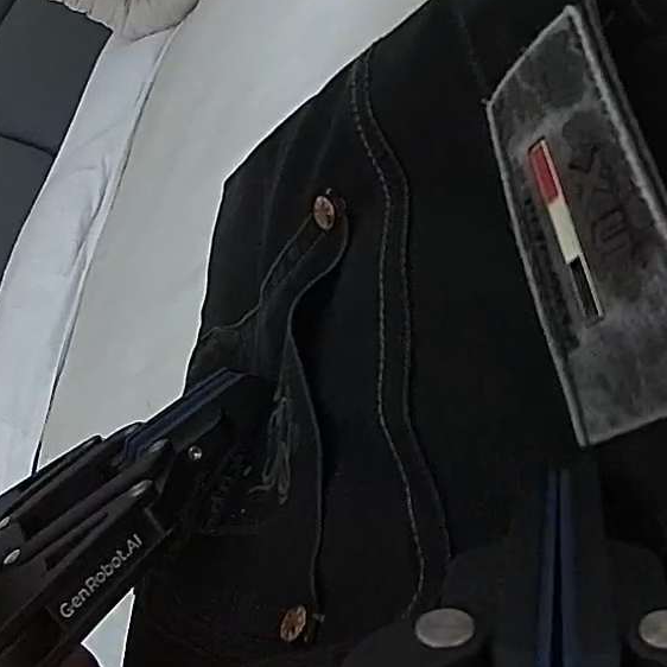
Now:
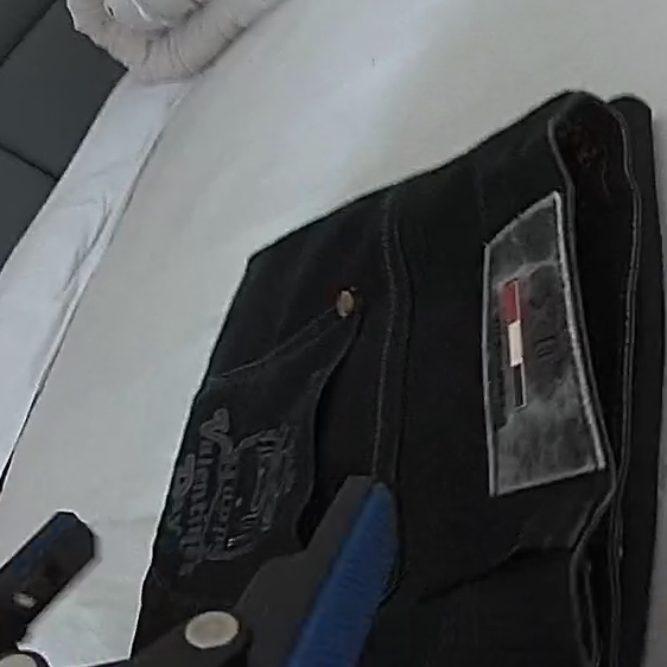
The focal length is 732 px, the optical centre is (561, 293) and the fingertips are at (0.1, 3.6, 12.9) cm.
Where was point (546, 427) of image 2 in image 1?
[641, 342]
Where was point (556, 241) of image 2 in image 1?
[588, 73]
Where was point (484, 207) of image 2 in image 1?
[475, 55]
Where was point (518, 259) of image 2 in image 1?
[537, 110]
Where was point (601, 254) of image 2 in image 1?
[649, 93]
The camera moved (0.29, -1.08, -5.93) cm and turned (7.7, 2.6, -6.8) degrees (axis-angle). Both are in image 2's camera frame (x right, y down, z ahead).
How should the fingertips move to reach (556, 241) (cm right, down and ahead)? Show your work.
Same point in image 1: (588, 73)
Lens distortion: too large to triangulate
Depth ≈ 20.7 cm
Right of the camera = (x − centre x) × depth ÷ focal length = (556 − 561) × 20.7 ÷ 732 = -0.1 cm
Down from the camera = (y − centre y) × depth ÷ focal length = (241 − 293) × 20.7 ÷ 732 = -1.5 cm
Offset = (right, down, depth) − fingertips = (-0.1, -1.5, 20.7) − (0.1, 3.6, 12.9) = (-0.2, -5.1, 7.8) cm
Between the fingers? no
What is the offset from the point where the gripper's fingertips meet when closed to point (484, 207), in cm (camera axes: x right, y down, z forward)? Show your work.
Same point in image 1: (475, 55)
Lens distortion: too large to triangulate
Depth ≈ 23.8 cm
Right of the camera = (x − centre x) × depth ÷ focal length = (484 − 561) × 23.8 ÷ 732 = -2.5 cm
Down from the camera = (y − centre y) × depth ÷ focal length = (207 − 293) × 23.8 ÷ 732 = -2.8 cm
Offset = (right, down, depth) − fingertips = (-2.5, -2.8, 23.8) − (0.1, 3.6, 12.9) = (-2.6, -6.4, 10.9) cm
Between the fingers? no
